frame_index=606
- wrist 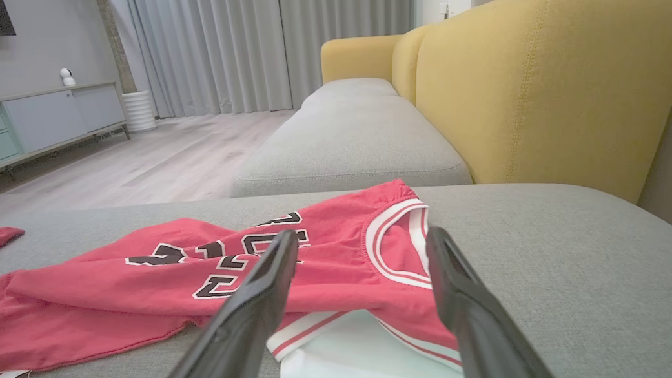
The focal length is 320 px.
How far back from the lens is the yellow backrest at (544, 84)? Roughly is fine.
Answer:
0.5 m.
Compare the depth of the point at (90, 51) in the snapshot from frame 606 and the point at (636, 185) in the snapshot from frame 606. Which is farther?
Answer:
The point at (90, 51) in the snapshot from frame 606.
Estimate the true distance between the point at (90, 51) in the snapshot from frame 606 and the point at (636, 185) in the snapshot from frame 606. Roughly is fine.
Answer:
4.0 m.
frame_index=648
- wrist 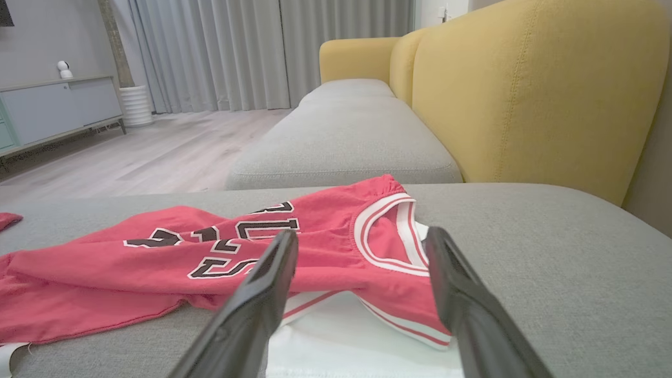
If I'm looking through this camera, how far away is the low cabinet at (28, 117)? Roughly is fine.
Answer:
2.1 m.
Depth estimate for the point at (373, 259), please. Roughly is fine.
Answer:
0.3 m.
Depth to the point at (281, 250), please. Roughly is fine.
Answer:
0.1 m.
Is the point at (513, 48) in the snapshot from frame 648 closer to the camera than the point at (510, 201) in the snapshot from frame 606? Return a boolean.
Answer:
False
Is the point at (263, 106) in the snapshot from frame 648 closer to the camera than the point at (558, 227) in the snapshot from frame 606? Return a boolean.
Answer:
False
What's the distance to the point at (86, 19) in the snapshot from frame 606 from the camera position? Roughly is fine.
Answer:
3.0 m.
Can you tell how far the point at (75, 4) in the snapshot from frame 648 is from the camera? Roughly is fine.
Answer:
2.9 m.
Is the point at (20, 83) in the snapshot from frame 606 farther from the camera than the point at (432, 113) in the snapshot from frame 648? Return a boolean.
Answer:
True
